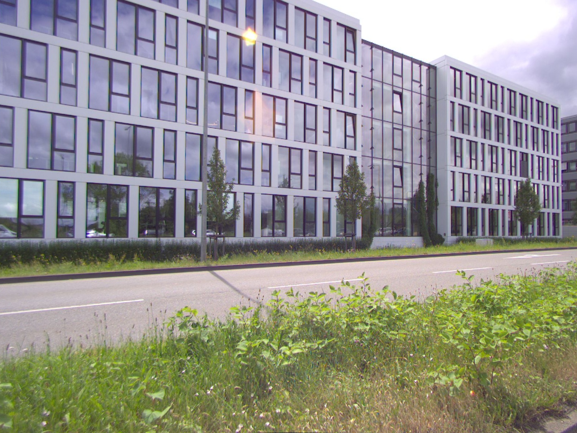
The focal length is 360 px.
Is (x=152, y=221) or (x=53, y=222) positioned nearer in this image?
(x=53, y=222)

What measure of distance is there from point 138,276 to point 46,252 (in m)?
12.1

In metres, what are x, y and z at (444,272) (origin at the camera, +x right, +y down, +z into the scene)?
(4.57, 1.58, 10.33)

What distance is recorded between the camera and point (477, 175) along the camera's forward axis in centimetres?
3908

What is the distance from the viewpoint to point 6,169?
1825 cm

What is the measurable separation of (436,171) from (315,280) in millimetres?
32384

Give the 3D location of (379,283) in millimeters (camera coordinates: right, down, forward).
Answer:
(2241, 1586, 8654)

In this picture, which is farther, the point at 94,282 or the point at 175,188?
the point at 175,188

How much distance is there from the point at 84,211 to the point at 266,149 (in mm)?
12142

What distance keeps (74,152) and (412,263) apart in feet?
60.3

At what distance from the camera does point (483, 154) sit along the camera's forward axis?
1565 inches

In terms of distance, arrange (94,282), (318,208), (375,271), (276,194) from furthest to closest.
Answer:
(276,194) → (318,208) → (375,271) → (94,282)

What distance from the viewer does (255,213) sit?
2523 cm

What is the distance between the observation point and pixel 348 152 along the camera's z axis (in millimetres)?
29650

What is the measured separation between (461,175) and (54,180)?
1430 inches

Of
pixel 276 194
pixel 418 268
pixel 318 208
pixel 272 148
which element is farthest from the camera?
pixel 276 194

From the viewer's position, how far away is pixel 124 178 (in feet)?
68.9

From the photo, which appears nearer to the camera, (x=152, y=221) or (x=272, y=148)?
(x=152, y=221)

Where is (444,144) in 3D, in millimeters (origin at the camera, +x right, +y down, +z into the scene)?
(16060, -7117, 36396)

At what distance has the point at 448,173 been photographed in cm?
3648

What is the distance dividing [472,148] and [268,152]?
25.8 m

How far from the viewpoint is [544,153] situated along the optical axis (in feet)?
154

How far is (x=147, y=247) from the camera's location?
20541 millimetres
